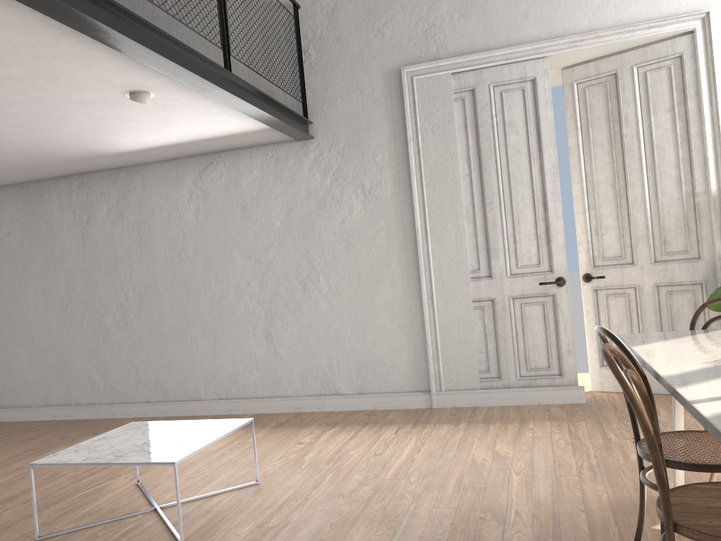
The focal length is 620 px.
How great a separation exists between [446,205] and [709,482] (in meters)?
3.60

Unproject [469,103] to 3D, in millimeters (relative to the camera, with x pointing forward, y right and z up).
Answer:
(5266, 923, 1450)

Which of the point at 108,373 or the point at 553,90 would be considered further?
the point at 553,90

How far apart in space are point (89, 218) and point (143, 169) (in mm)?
780

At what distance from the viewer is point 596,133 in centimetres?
529

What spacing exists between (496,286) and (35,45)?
3695 millimetres

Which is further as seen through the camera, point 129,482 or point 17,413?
point 17,413

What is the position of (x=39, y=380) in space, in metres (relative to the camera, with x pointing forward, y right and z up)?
(6.49, -3.34, -1.09)

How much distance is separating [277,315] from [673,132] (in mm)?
3652

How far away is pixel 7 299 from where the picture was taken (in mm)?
6576

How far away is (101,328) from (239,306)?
154 cm

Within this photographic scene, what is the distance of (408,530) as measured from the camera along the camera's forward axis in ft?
9.43

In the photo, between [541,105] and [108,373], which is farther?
[108,373]

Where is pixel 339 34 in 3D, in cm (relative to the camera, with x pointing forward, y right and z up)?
(552, -18, 213)

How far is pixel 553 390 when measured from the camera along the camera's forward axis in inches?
200

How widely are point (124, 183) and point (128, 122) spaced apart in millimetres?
1724

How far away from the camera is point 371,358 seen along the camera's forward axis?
552cm

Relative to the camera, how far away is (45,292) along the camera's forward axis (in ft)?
21.1

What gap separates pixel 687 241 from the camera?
16.1ft

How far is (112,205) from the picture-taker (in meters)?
6.19

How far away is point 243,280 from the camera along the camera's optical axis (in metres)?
5.83

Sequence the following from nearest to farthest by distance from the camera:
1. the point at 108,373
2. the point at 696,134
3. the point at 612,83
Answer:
the point at 696,134 < the point at 612,83 < the point at 108,373

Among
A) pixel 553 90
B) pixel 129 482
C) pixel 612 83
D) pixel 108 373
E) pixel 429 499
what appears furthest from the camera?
pixel 553 90
